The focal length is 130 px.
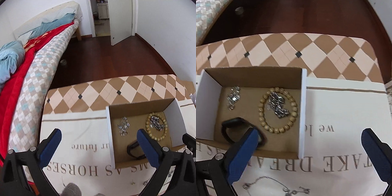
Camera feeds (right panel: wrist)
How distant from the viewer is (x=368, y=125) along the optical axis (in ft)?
0.691

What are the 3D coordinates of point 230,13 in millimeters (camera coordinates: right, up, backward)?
(-715, 888, -1037)

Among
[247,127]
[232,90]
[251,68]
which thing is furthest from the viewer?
[232,90]

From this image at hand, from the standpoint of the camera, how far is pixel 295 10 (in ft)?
3.239

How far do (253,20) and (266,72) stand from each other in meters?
1.057

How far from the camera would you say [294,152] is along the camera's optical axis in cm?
19.7

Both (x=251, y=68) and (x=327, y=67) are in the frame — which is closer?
(x=251, y=68)

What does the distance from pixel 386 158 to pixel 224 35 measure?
48.97 inches

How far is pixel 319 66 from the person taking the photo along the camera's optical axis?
0.835ft

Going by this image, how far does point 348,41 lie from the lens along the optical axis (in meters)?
0.277

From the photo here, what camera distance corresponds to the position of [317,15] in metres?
0.952

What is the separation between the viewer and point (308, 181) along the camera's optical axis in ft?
0.606

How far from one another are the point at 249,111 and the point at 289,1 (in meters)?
1.313

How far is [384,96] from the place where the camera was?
8.97 inches

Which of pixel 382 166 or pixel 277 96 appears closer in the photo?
pixel 382 166

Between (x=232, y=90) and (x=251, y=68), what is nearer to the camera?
(x=251, y=68)

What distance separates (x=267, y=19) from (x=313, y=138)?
1.086 metres

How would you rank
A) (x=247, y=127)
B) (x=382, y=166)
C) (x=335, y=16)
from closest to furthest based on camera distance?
1. (x=382, y=166)
2. (x=247, y=127)
3. (x=335, y=16)

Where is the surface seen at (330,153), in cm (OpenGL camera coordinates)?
(6.1, -9.5, -19.9)

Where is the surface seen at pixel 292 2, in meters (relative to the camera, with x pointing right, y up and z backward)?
(-0.051, 0.965, -1.042)

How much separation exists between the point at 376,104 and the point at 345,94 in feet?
0.235

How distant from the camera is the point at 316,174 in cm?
18.8

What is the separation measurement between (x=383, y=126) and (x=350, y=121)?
0.078 metres
